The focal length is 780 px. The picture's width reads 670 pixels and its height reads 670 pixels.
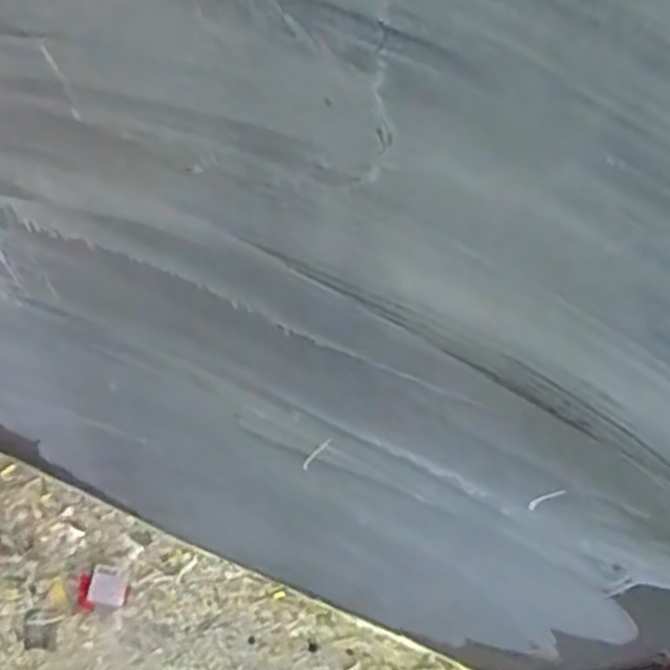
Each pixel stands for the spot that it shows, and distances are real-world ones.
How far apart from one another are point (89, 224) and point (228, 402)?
23.9 cm

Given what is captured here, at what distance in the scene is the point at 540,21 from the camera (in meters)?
0.296

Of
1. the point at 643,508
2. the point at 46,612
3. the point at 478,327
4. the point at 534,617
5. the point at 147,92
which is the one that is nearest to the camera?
the point at 147,92

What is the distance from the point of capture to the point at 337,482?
822 millimetres

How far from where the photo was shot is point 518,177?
0.370 metres

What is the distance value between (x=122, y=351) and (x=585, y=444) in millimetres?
443

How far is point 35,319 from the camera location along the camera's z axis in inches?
30.60

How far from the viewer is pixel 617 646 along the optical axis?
0.897m

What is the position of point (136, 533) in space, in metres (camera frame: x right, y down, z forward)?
(-0.366, 0.365, 1.436)

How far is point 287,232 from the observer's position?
0.478m

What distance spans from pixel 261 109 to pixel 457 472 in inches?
15.12

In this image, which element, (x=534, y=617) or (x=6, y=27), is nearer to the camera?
(x=6, y=27)

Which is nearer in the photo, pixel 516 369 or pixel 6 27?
pixel 6 27

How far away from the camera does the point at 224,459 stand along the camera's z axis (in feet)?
2.904

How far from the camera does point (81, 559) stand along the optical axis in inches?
55.93

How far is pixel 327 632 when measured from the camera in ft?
4.534

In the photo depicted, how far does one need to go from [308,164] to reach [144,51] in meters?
0.101

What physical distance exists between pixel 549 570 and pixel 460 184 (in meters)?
0.530

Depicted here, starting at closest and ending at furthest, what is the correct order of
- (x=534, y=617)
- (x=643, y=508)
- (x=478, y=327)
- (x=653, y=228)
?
(x=653, y=228) < (x=478, y=327) < (x=643, y=508) < (x=534, y=617)

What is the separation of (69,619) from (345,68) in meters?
1.286

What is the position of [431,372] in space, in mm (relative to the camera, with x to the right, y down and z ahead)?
(66, 26, 546)

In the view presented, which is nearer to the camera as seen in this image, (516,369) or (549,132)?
(549,132)

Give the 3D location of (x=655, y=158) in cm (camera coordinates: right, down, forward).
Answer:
(13.3, -7.3, 33.1)
